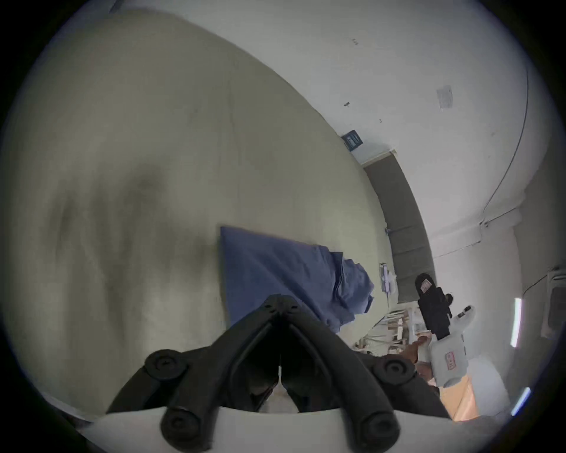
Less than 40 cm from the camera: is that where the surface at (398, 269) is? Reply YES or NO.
NO

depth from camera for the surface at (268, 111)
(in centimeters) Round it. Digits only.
37

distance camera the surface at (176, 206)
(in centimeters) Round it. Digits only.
15

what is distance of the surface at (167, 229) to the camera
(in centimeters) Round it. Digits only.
14

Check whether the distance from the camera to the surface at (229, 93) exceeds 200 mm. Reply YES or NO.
YES

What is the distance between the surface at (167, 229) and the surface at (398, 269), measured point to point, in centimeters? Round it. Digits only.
116

